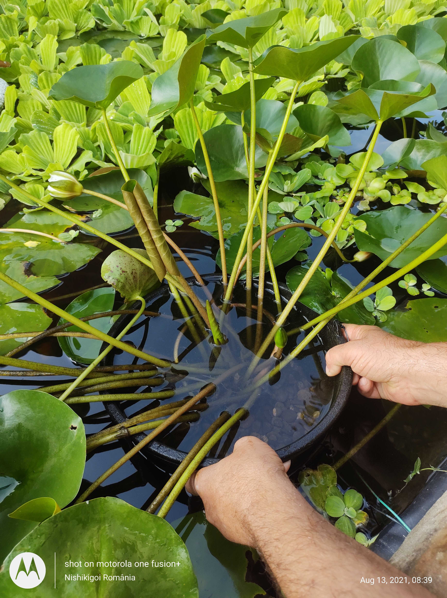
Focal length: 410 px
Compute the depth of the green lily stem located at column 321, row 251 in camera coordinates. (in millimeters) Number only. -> 560
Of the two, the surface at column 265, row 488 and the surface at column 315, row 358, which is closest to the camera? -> surface at column 265, row 488
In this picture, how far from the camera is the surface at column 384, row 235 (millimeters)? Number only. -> 743
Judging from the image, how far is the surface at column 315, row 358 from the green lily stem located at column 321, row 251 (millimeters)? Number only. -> 166
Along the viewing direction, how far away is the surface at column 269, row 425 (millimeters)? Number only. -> 561
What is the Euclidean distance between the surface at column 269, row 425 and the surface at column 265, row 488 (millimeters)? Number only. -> 139
